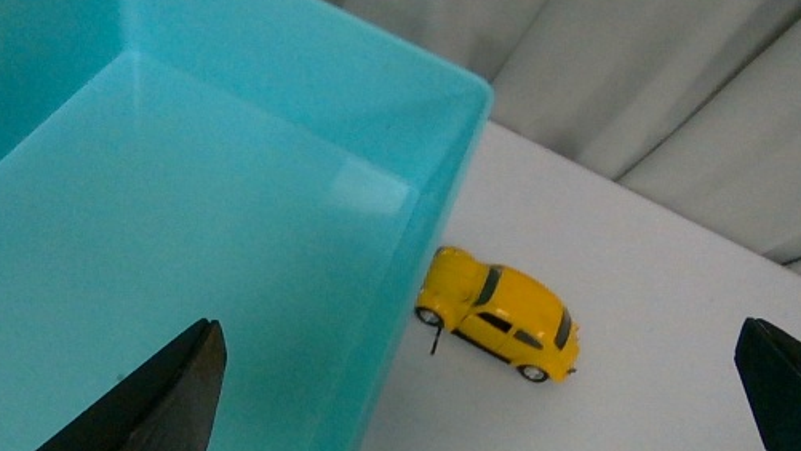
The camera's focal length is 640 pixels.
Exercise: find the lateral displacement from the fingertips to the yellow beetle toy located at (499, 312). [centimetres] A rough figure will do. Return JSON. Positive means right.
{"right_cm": 4}
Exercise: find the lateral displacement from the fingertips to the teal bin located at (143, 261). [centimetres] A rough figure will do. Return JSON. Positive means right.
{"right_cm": -15}
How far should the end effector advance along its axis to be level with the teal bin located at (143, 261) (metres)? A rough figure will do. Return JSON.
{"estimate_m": 0.20}
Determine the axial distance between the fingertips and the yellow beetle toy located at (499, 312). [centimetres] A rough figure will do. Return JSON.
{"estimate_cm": 20}
